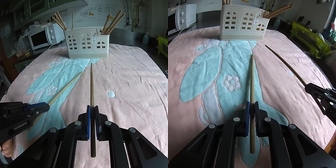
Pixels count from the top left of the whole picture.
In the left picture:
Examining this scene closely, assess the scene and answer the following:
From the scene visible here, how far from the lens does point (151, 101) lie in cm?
15.1

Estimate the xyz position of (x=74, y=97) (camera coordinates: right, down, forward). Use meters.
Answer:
(-0.024, 0.034, 0.203)

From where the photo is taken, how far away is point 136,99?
16.8 centimetres

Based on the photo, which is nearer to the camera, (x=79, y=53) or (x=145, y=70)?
(x=145, y=70)

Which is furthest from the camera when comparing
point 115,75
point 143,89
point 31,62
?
point 31,62

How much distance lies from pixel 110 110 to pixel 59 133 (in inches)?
4.95

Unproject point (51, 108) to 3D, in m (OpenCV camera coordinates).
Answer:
(-0.083, 0.062, 0.184)

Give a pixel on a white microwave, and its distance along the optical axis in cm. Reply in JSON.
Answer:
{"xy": [42, 36], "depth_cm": 70.9}

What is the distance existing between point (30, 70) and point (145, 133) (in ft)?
1.732

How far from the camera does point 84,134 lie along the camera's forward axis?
65 mm

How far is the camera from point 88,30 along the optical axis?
26.4cm

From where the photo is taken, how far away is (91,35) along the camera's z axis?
276 mm

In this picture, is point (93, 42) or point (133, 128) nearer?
point (133, 128)

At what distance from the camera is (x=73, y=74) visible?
10.72 inches

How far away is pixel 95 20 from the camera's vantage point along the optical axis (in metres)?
0.788

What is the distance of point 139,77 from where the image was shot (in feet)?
0.731

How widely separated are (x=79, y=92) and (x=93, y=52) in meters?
0.207

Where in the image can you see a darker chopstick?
[91,84]

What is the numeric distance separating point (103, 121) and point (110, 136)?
0.91 inches
